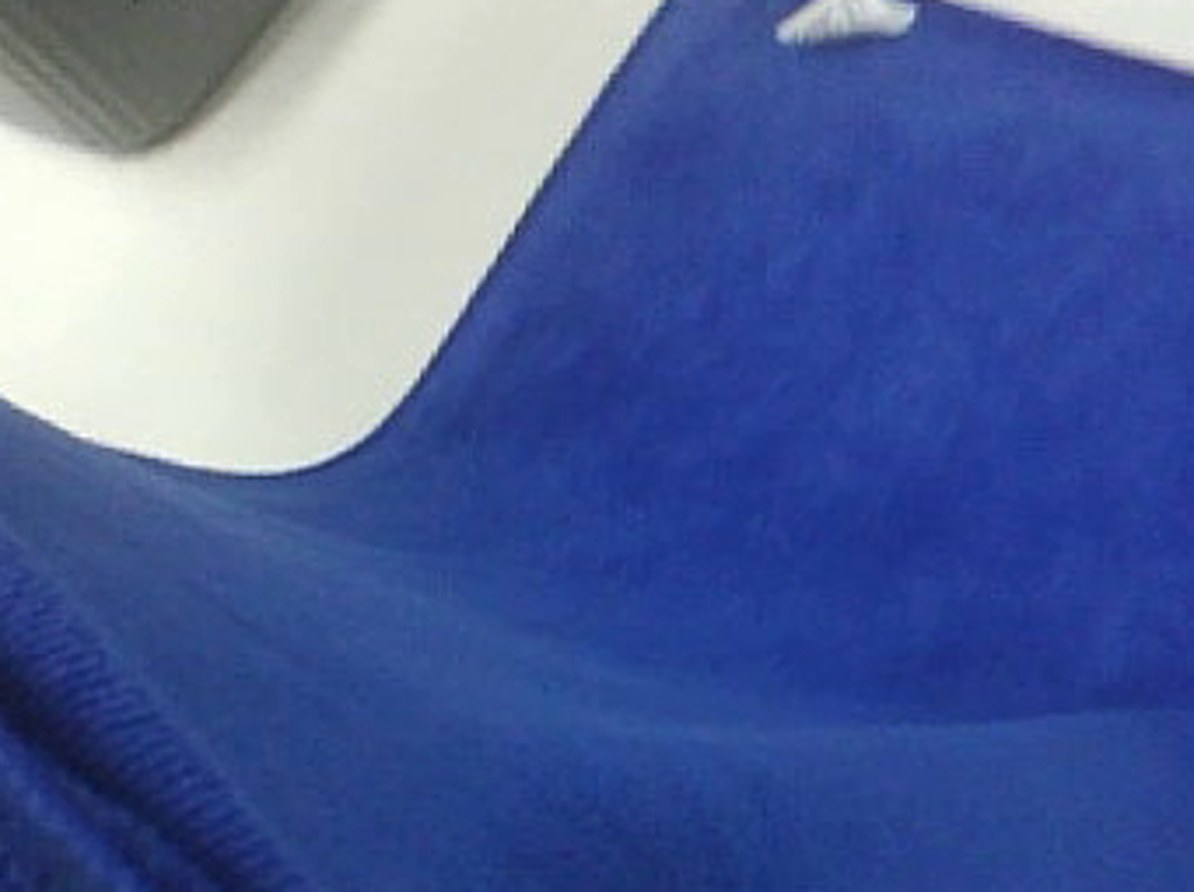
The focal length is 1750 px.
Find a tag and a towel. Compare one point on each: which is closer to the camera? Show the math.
Tag: at (845, 19), depth ≈ 51.7 cm
Towel: at (887, 624), depth ≈ 45.6 cm
Comparison: 45.6 < 51.7
Closer to the camera: towel
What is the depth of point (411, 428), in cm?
54.3
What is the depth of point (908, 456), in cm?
47.0
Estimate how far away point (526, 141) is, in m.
0.565
